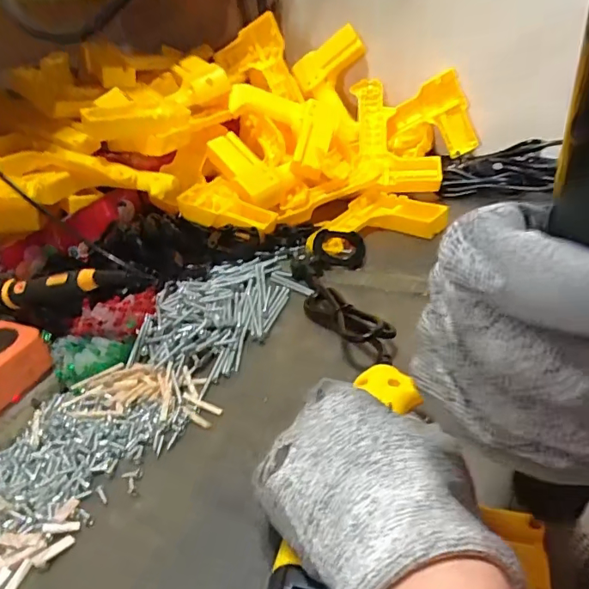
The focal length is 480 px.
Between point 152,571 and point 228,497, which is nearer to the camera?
point 152,571

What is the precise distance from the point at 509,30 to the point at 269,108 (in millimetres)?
387

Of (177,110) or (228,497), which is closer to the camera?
(228,497)

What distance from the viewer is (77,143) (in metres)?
0.570

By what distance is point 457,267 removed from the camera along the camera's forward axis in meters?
0.132

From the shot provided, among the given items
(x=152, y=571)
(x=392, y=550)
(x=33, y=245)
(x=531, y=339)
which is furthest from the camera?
(x=33, y=245)

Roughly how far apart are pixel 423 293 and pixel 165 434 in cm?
26.6

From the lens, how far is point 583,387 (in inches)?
4.81

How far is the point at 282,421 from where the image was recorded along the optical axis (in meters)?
0.350

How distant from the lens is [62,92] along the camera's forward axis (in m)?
0.623

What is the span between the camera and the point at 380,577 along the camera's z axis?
0.518 feet

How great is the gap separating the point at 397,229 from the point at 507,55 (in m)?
0.442

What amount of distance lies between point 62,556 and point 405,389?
22.8 cm

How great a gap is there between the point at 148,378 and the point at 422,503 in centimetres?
26.2

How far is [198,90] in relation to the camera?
0.637 metres

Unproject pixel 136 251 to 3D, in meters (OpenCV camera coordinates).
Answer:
(-0.175, -0.048, 0.536)

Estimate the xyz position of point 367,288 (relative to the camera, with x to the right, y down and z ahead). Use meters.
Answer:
(0.074, -0.006, 0.487)

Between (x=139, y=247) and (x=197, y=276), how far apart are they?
8.4 centimetres

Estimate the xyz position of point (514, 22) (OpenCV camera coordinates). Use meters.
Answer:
(0.317, -0.391, 0.697)

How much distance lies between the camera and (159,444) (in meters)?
0.345

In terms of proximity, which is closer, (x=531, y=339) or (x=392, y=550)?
(x=531, y=339)

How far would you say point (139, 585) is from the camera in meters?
0.257

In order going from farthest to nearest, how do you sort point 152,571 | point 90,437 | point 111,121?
point 111,121 → point 90,437 → point 152,571
